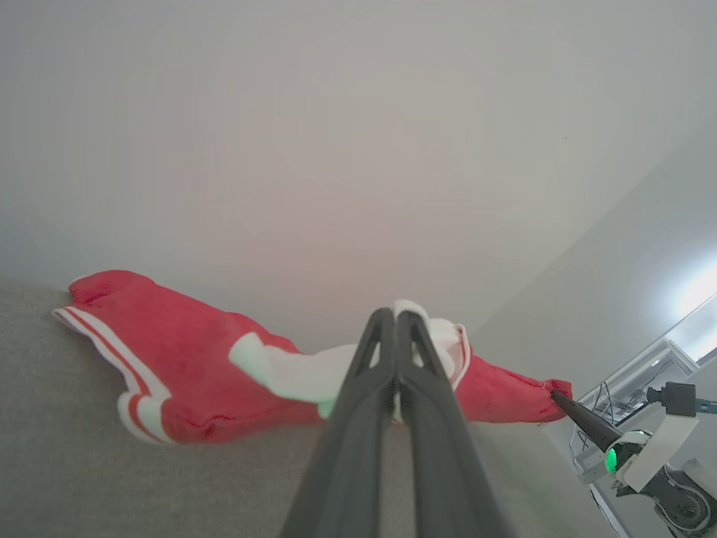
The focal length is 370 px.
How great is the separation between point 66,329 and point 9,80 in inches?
9.02

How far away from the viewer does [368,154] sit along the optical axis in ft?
1.372

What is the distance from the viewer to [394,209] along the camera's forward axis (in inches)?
18.57

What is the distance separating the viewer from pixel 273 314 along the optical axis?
520mm

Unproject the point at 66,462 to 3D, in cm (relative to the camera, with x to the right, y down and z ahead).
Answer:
(-14.2, 9.4, 19.0)

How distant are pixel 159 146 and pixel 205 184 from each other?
0.054 m

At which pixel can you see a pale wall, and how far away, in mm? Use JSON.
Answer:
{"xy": [298, 150], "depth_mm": 400}

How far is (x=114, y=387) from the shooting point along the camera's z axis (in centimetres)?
23.6

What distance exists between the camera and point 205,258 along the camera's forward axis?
1.481 feet

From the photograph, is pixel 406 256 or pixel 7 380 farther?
pixel 406 256

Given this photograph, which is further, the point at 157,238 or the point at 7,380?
the point at 157,238

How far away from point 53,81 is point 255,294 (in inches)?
11.38

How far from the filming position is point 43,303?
0.254 metres

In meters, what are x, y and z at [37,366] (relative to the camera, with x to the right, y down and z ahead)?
(-0.179, 0.055, 0.220)

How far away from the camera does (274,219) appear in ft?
1.452

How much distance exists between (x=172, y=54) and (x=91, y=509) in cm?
33.4

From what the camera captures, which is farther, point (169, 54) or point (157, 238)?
point (157, 238)

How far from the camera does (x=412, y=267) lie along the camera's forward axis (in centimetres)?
53.3

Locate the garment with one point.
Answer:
(208, 373)
